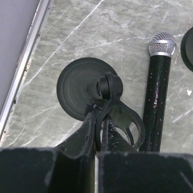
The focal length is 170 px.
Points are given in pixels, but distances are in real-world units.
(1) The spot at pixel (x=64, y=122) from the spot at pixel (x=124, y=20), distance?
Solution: 241 mm
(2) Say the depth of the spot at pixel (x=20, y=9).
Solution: 343 mm
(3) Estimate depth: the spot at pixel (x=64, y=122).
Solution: 351 mm
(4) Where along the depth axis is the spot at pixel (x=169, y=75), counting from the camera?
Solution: 344 mm
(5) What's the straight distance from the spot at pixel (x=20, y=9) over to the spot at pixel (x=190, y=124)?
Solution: 404 mm
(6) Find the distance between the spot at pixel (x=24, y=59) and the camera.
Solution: 363 mm
